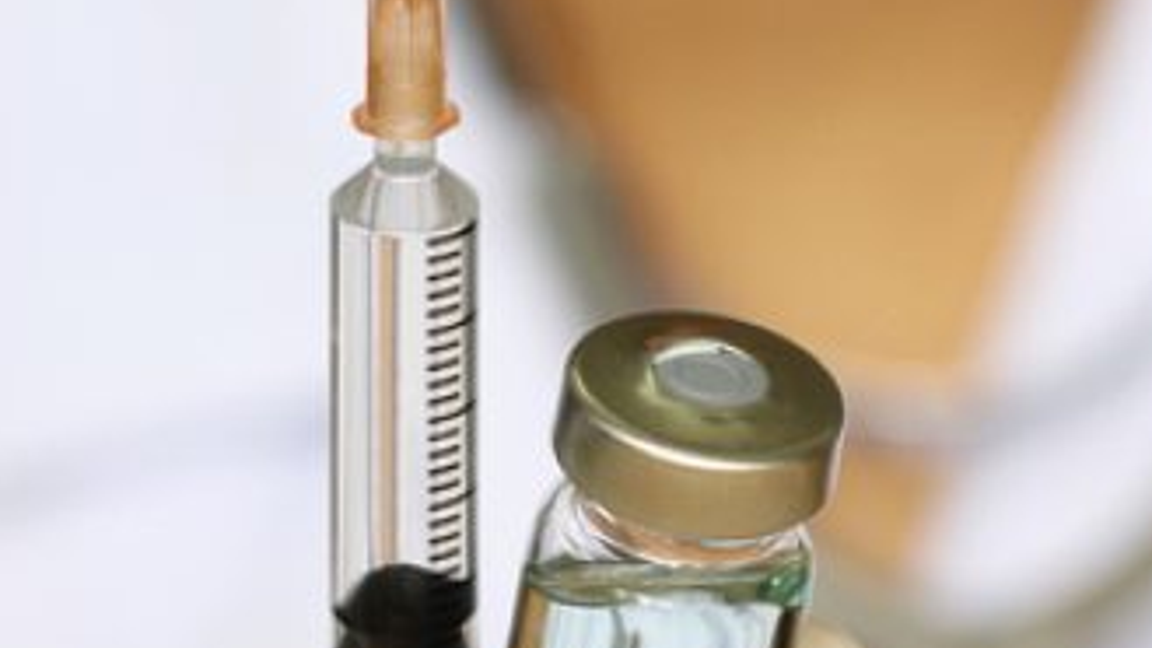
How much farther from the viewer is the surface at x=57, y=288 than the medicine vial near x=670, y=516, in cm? 19.0 cm
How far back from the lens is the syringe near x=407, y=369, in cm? 34.8 cm
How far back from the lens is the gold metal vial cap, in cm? 31.7 cm
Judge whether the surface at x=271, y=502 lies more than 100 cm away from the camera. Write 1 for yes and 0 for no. 0
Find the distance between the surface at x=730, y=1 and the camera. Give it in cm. 51.5 cm
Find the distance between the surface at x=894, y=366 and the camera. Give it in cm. 52.1 cm
